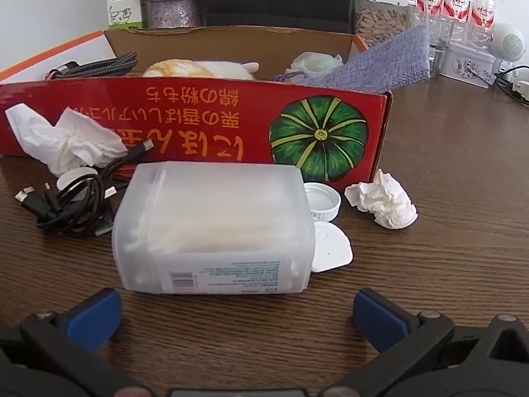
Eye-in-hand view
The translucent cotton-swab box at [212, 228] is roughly 8.3 centimeters across.
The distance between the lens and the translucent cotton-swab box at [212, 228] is 14.0 centimeters.
